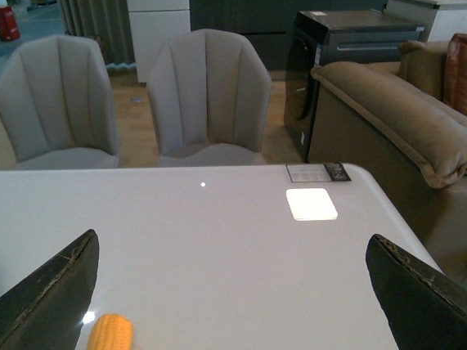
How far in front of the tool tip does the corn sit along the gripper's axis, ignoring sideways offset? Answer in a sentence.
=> The along-axis distance from the fingertips to the corn works out to 14.7 cm.
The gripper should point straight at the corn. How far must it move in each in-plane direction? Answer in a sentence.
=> Along its own axes, the gripper should go toward the corn by 11.9 cm to the left and 28.9 cm down.
